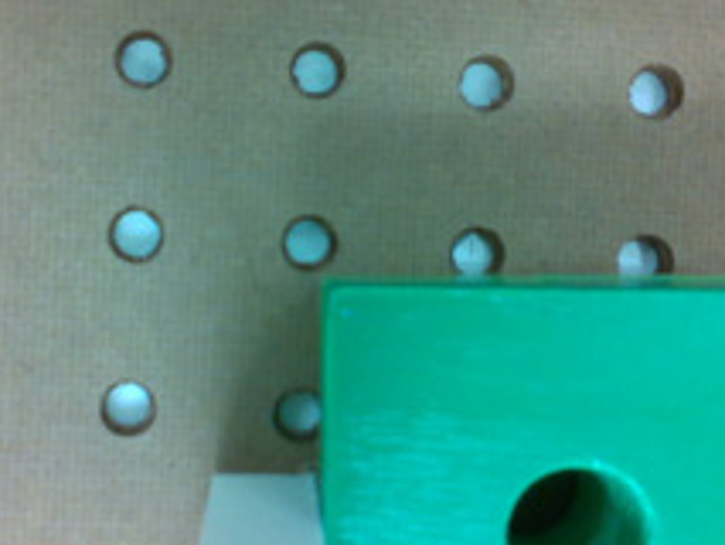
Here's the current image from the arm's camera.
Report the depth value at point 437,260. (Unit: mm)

around 155 millimeters

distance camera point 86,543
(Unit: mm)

around 151 millimeters

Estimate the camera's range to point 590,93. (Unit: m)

around 0.157 meters

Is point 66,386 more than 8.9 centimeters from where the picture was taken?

yes

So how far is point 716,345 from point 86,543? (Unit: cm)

around 9.1 centimeters

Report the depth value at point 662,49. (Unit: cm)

around 15.8 centimeters

